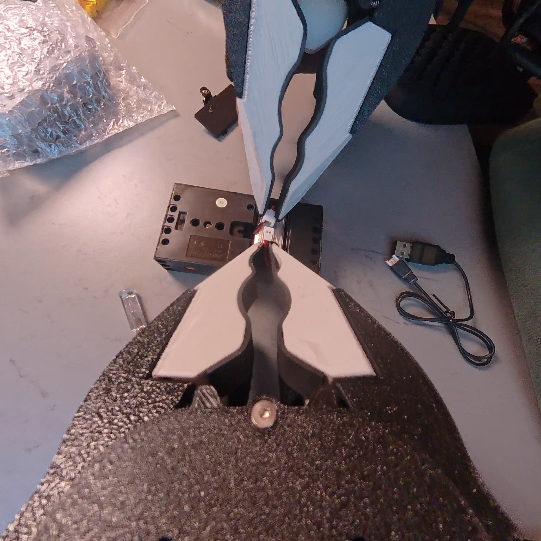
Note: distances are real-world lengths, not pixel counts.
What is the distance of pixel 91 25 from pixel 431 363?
36.0 centimetres

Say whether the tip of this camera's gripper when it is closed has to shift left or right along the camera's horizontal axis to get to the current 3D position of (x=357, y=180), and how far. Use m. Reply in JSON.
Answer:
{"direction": "right", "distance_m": 0.077}

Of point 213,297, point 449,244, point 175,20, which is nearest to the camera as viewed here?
point 213,297

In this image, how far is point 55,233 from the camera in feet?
0.521

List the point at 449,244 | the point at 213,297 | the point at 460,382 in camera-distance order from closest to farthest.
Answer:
the point at 213,297, the point at 460,382, the point at 449,244

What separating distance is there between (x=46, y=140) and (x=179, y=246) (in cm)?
12.8

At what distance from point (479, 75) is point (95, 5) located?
0.391 metres

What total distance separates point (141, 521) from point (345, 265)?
0.547ft

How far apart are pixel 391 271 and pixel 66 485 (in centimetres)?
19.5

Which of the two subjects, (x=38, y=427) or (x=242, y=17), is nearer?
(x=242, y=17)

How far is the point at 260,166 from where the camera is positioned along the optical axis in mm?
131

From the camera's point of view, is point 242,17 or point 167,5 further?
point 167,5

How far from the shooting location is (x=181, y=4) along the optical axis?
9.60 inches

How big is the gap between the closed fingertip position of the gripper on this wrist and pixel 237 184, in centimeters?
7.2

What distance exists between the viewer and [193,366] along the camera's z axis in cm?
6.6

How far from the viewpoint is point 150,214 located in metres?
0.171

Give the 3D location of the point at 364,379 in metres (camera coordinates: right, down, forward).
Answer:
(0.026, 0.031, 0.064)

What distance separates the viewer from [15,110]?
0.145 metres

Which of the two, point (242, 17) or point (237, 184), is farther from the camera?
point (237, 184)

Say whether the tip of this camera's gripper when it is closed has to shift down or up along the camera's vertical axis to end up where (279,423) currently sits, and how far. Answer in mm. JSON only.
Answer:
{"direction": "down", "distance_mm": 49}

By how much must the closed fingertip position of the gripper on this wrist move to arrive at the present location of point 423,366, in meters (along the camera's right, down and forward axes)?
(0.108, 0.082, 0.007)

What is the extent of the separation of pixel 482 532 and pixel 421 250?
17.2 cm

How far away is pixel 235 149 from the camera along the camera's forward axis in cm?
19.8

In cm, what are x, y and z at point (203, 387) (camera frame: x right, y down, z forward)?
(-1.8, 3.1, 6.0)

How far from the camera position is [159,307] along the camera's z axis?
0.152 m

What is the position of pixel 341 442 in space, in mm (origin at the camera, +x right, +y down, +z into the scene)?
(15, 36, 47)

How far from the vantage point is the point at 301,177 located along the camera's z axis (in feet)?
0.444
